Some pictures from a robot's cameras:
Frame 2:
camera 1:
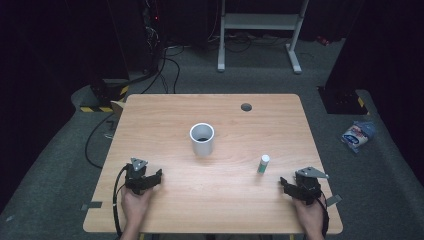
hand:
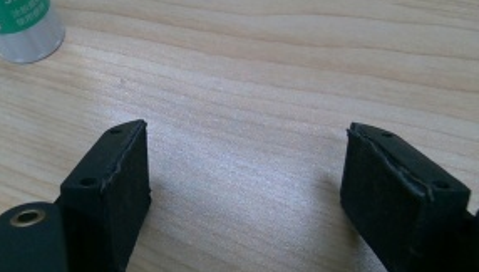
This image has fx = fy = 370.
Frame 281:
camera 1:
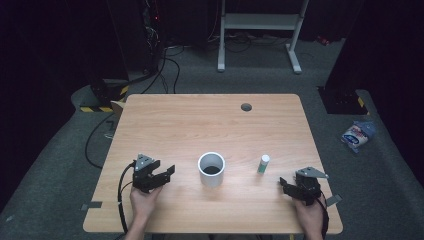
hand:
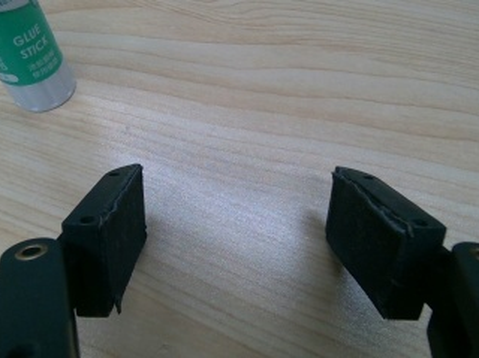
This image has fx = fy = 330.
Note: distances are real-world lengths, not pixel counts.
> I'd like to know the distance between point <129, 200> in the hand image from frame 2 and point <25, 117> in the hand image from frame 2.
Roughly 6.4 cm in a straight line.
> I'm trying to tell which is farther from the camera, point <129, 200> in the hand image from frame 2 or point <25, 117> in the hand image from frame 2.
Looks like point <25, 117> in the hand image from frame 2.
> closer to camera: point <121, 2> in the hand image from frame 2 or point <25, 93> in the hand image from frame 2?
Point <25, 93> in the hand image from frame 2 sits closer.
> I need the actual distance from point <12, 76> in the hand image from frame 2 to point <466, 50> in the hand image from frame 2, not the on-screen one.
The distance is about 16.6 cm.
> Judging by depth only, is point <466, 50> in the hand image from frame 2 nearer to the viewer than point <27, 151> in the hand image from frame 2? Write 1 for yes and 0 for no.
0
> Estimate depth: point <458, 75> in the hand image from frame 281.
15.1 cm.
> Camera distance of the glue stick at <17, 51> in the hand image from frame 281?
It's roughly 10.1 cm from the lens.
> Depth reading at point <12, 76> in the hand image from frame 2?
Its depth is about 12.3 cm.
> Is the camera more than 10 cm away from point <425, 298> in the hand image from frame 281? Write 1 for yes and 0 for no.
0
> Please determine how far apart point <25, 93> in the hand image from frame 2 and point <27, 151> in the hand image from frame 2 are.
It's about 2.3 cm.
